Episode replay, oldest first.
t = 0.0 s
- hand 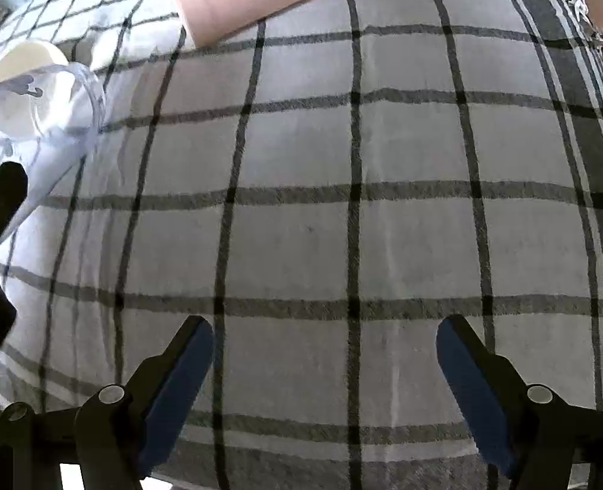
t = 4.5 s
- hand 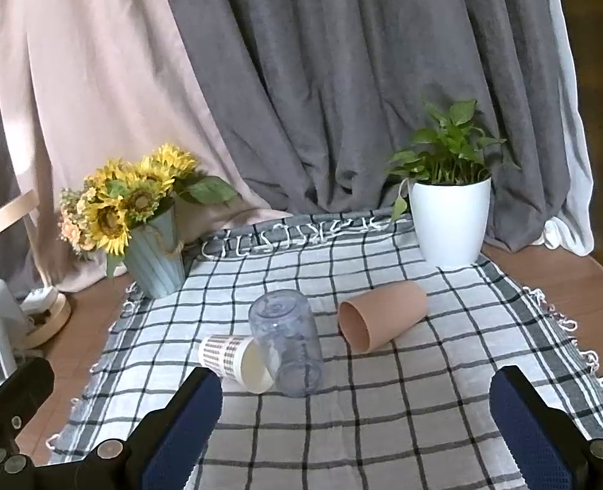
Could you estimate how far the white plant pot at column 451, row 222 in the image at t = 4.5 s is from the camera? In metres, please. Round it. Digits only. 0.56
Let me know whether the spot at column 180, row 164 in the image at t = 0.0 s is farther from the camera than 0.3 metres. Nope
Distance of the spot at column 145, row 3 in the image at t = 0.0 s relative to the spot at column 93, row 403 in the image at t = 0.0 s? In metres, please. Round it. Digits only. 0.31
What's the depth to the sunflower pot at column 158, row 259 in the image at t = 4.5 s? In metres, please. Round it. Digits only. 0.67
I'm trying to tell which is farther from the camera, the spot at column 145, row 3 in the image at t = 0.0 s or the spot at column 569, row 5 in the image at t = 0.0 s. spot at column 145, row 3 in the image at t = 0.0 s
